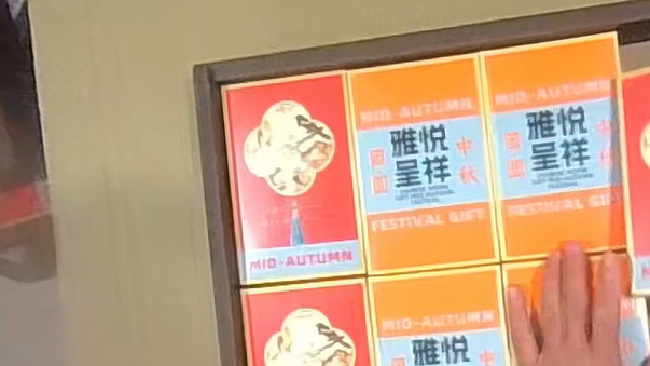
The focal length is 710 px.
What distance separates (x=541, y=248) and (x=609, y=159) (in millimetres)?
78

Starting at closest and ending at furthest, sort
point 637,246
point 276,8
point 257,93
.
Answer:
point 637,246
point 257,93
point 276,8

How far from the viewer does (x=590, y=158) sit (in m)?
0.478

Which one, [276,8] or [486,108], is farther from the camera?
[276,8]

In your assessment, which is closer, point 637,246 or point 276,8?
point 637,246

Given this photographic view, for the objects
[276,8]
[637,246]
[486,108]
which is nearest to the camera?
[637,246]

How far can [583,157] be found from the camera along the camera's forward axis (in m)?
0.480

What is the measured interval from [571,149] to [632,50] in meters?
0.105

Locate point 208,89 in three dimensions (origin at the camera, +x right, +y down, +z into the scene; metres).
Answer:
(-0.084, -0.069, 0.560)

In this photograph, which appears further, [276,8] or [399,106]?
[276,8]

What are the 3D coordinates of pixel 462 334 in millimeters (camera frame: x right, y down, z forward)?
(99, 109, 494)

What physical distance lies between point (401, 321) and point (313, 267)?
0.078m

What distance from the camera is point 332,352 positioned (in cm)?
52.2

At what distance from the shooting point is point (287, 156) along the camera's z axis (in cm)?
54.2

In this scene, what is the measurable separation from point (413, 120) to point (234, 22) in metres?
0.202

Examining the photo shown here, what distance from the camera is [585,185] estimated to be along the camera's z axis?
0.478 meters

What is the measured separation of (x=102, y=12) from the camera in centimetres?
65.9

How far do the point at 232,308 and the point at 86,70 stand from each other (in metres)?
0.252

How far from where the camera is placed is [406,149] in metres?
0.516

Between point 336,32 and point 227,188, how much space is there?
170 millimetres

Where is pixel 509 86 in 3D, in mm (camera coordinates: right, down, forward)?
(132, -69, 500)

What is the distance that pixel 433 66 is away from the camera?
51.9cm

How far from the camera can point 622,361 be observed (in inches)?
17.96
